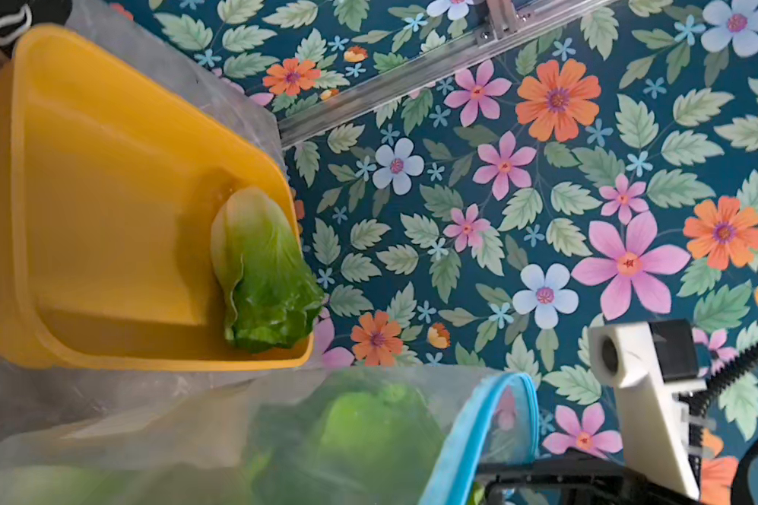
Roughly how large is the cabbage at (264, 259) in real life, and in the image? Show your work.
Physical size ≈ 17.2 cm
Edge pixels: (253, 187), (279, 346)
Size in pixels = sqrt((279 - 253)^2 + (346 - 187)^2) = 161 px
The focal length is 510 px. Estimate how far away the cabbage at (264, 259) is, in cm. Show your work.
Depth = focal length * physical size / size in pixels = 510 * 17.2 / 161 = 54.5 cm
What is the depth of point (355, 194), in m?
0.860
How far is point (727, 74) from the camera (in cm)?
68.9
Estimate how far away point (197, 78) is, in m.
0.664
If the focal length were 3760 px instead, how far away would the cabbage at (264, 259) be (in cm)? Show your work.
Depth = focal length * physical size / size in pixels = 3760 * 17.2 / 161 = 401.7 cm
